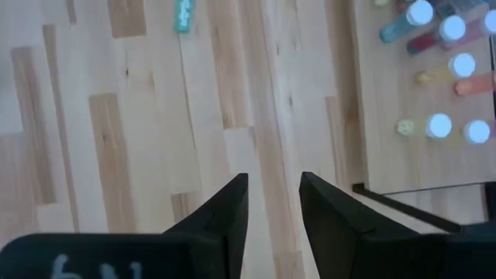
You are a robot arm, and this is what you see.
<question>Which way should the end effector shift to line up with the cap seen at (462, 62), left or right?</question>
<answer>right</answer>
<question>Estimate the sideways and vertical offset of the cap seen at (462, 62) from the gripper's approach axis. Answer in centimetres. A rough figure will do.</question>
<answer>right: 23 cm, then up: 4 cm</answer>
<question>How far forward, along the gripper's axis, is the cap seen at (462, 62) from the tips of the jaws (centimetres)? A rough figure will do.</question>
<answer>about 20 cm</answer>
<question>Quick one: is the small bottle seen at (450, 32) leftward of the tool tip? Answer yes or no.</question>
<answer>no</answer>
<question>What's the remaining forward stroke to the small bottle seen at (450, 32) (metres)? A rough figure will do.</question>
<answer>about 0.21 m</answer>
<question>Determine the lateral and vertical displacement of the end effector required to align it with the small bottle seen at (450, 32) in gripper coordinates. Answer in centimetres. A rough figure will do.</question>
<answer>right: 21 cm, then up: 7 cm</answer>
